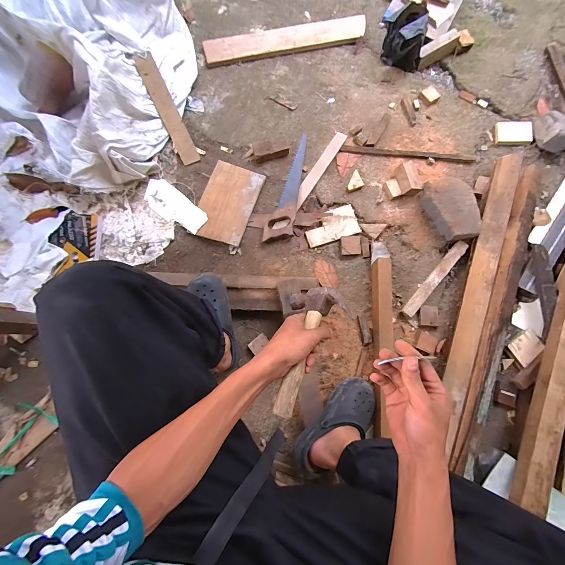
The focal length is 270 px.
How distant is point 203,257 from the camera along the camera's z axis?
0.884m

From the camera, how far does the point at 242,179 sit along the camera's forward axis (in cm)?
90.5

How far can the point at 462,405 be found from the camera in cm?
72.7

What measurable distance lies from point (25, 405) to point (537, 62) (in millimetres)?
2049

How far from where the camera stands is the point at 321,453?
0.613m

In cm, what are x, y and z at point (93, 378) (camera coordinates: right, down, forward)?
(-21.5, 11.0, 31.2)

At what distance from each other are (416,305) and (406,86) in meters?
0.820

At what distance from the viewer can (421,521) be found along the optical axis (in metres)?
0.306

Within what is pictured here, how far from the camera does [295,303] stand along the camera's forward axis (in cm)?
50.5

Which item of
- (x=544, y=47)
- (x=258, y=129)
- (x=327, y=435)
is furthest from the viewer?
(x=544, y=47)

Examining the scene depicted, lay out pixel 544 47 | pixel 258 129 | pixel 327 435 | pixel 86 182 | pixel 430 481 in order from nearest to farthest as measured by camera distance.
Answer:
pixel 430 481
pixel 327 435
pixel 86 182
pixel 258 129
pixel 544 47

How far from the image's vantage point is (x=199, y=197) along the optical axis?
0.896m

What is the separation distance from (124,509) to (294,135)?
1032mm

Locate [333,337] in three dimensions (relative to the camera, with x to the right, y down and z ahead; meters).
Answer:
(0.151, 0.165, 0.818)

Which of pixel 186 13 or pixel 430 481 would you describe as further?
pixel 186 13

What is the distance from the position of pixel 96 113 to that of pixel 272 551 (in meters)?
1.043

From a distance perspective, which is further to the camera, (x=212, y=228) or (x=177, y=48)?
(x=177, y=48)

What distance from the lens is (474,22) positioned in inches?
43.20

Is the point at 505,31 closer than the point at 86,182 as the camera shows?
No

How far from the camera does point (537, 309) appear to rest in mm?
827

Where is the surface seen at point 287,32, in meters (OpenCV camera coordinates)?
(0.019, -0.942, 1.031)

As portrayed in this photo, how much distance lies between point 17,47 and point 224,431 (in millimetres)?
1361

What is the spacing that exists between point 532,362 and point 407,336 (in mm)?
346
